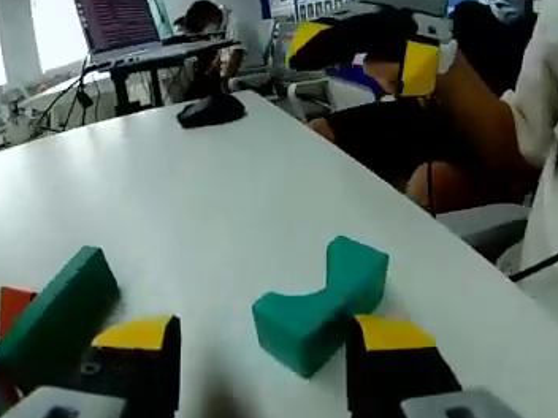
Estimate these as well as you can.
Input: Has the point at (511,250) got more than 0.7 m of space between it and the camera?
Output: no
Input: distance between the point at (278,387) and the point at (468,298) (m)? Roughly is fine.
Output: 0.11 m
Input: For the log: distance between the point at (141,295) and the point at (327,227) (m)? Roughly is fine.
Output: 0.13 m
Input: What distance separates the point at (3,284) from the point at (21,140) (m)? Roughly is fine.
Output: 4.41 m
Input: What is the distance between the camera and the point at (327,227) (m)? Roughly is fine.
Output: 0.22 m
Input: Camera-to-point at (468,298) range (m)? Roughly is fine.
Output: 0.15 m
